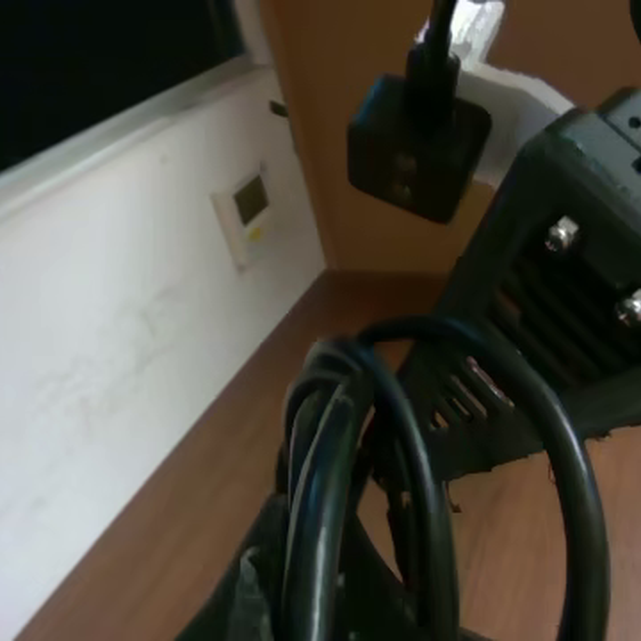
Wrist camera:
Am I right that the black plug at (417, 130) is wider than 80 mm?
No
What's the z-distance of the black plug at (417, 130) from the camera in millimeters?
Approx. 181 mm
